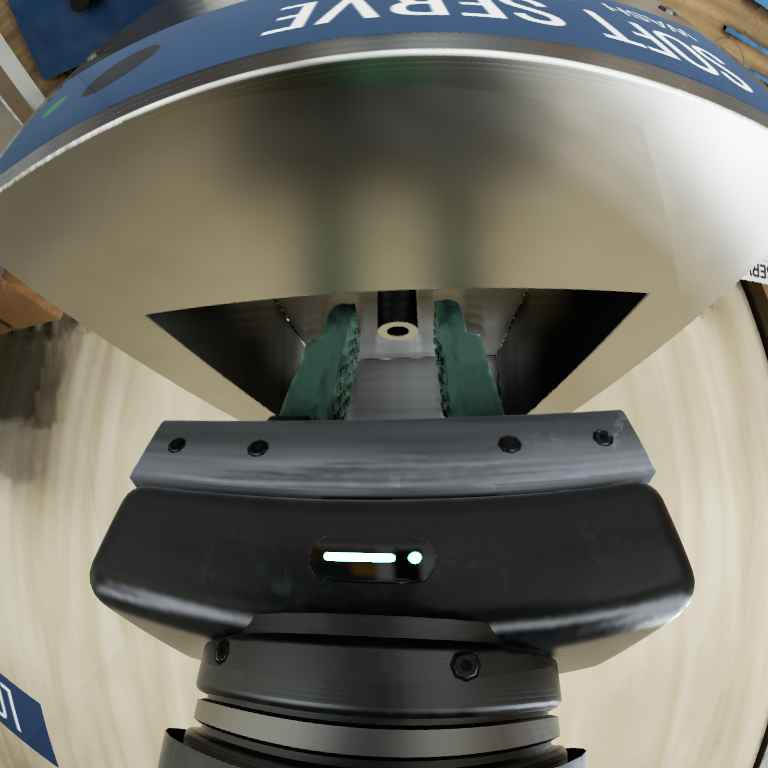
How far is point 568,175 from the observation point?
0.06 m

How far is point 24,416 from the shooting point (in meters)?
0.58

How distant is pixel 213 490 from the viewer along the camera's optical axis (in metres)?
0.07

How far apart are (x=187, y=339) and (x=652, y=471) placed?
0.16m

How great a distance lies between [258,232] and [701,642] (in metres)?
0.74

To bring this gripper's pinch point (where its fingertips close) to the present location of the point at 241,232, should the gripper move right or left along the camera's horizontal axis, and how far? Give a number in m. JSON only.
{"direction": "left", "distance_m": 0.038}

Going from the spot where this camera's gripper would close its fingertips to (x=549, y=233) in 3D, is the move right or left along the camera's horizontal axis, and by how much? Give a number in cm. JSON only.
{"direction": "right", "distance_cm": 3.4}

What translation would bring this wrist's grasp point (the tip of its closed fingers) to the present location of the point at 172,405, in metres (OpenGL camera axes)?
(-0.347, -0.061, -0.389)

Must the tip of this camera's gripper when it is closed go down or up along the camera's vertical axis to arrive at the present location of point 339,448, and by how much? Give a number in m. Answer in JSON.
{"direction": "down", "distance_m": 0.039}

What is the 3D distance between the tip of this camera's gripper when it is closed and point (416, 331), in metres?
0.01

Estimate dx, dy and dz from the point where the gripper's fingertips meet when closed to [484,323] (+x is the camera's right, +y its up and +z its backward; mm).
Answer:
(72, 20, -122)

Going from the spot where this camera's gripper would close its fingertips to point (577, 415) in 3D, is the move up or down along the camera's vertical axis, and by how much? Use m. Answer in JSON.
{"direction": "down", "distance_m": 0.033}

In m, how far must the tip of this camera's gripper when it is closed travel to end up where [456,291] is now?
0.10

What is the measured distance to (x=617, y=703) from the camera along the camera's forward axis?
34.4 centimetres

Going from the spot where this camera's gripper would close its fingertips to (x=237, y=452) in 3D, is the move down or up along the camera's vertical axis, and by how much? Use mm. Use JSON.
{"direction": "down", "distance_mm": 41}

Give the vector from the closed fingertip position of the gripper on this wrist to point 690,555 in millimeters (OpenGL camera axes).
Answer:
(459, -287, -243)

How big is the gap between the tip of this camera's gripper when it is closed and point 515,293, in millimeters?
120

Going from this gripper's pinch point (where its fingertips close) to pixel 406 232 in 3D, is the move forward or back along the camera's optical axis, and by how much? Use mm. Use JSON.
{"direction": "back", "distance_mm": 79}

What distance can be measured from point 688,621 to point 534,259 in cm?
64.6

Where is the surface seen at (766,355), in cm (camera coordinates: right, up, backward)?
(76.2, 5.7, -48.4)
